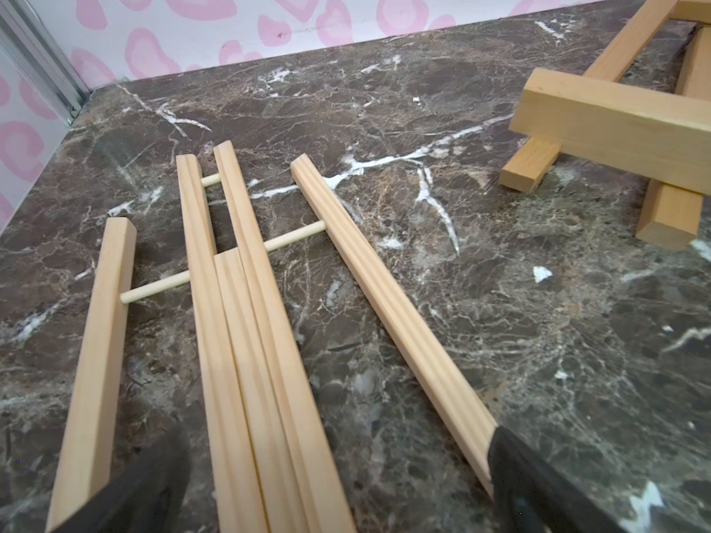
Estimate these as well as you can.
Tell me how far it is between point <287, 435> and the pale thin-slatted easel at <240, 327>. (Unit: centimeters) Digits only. 5.4
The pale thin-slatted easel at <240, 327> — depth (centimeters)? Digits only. 15.1
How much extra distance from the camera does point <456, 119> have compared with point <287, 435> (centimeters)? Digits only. 12.4
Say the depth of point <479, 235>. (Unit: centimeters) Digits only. 18.9
